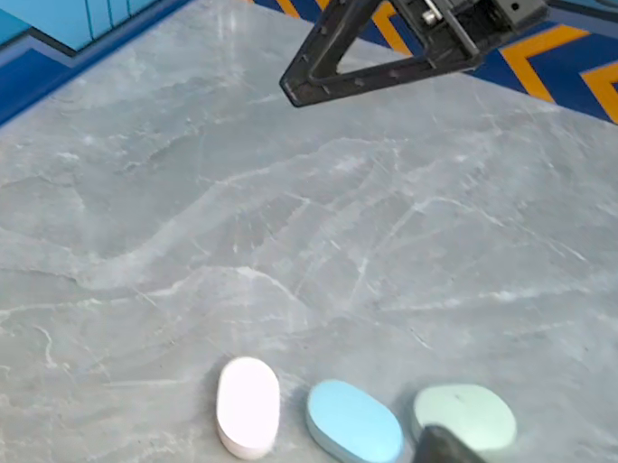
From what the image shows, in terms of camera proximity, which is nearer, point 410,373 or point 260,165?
point 410,373

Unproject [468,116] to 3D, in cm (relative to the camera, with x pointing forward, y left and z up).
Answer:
(71.1, -15.9, 11.8)

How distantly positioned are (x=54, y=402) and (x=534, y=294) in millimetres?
381

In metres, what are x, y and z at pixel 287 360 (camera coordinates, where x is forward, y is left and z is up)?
(0.497, 0.021, -0.088)

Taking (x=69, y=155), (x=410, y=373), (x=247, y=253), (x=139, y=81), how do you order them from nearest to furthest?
(x=410, y=373) → (x=247, y=253) → (x=69, y=155) → (x=139, y=81)

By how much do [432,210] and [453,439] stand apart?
52.1cm

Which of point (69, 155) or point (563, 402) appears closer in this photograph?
point (563, 402)

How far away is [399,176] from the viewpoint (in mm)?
642

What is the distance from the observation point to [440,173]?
2.133 feet

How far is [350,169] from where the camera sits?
641 mm

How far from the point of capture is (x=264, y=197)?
0.604m

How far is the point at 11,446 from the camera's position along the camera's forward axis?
0.419 meters

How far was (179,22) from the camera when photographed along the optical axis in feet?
2.645

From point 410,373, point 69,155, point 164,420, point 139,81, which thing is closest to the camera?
point 164,420

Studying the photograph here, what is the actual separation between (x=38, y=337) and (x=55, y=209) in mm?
137

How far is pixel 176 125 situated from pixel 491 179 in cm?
31.2

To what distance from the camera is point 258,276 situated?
0.542 m

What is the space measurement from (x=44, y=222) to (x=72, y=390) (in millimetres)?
170

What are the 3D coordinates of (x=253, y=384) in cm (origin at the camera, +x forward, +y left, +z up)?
(45.0, 4.2, -9.7)

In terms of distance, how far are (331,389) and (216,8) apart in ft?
1.842

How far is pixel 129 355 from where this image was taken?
1.568ft

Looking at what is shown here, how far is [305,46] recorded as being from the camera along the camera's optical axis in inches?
10.92
